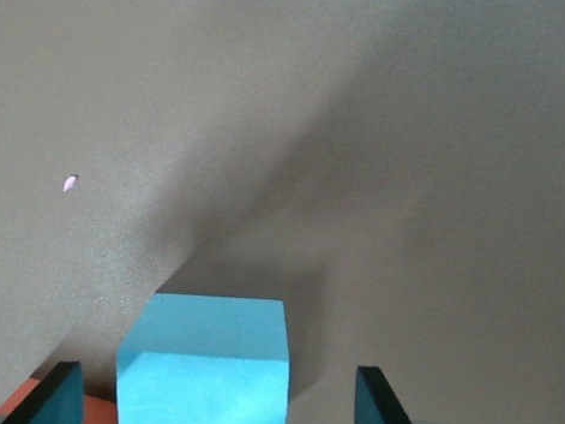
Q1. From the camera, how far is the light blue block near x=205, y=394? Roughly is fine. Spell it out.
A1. Six inches.

